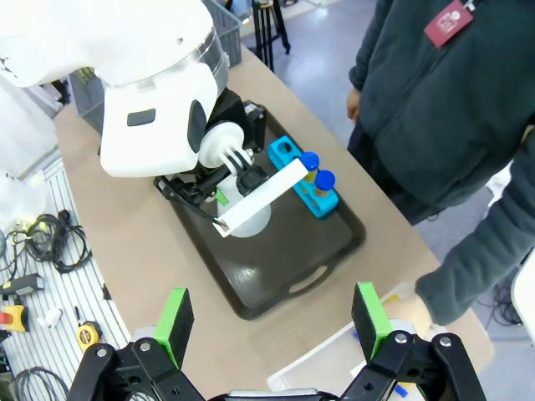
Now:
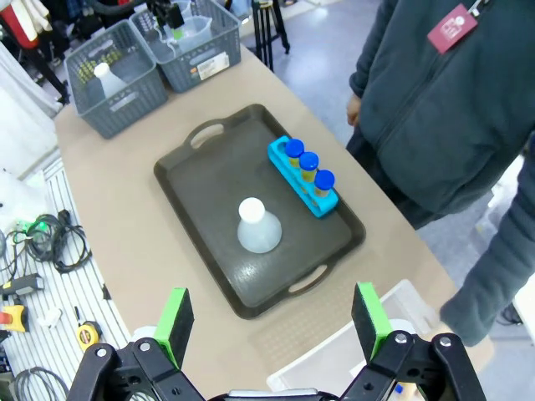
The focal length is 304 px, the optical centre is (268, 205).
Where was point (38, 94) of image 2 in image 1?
[38, 94]
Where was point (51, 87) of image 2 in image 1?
[51, 87]
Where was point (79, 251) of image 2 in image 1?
[79, 251]
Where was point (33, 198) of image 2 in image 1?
[32, 198]
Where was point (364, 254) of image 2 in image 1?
[364, 255]
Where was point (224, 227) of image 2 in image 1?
hidden
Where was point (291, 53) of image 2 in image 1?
[291, 54]
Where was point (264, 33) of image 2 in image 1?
[264, 33]
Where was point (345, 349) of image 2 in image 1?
[345, 349]
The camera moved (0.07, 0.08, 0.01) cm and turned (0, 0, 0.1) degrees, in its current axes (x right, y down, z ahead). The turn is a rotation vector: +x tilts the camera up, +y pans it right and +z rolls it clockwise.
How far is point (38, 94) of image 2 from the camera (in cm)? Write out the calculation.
Match in image 1: (38, 94)
Lens distortion: too large to triangulate
Depth by eye ~ 161.8 cm
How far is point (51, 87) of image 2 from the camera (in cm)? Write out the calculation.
Match in image 1: (51, 87)
Lens distortion: too large to triangulate
Depth by eye ~ 196.2 cm
